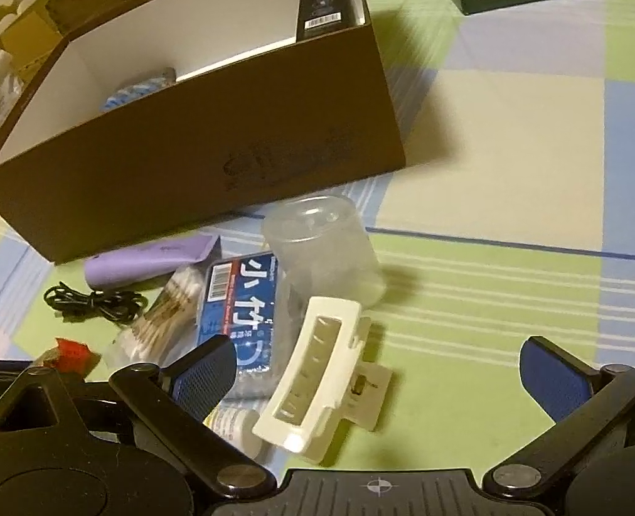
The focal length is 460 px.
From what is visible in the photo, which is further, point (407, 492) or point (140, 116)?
point (140, 116)

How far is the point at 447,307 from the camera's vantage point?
10.14 inches

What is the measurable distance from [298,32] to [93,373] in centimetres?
29.4

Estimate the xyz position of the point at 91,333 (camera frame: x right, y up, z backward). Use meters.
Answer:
(-0.178, -0.060, -0.335)

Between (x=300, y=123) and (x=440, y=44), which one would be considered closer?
(x=300, y=123)

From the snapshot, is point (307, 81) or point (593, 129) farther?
point (593, 129)

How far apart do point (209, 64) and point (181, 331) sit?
1.118 feet

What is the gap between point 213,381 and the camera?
0.380 feet

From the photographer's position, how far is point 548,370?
0.341 feet

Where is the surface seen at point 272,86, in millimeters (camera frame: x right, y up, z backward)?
(-28, 100, -263)

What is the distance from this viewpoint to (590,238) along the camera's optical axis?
0.247 meters

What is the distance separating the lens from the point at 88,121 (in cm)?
27.3

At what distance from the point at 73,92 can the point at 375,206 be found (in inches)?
15.02

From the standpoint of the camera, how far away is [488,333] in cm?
24.1

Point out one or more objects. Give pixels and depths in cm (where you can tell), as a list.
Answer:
- box (204,152): 30.2 cm
- hair clip (317,372): 23.4 cm
- clear plastic cup (324,253)

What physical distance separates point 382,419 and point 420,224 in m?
0.127

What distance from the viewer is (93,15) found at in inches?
43.13

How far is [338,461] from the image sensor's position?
0.228 m
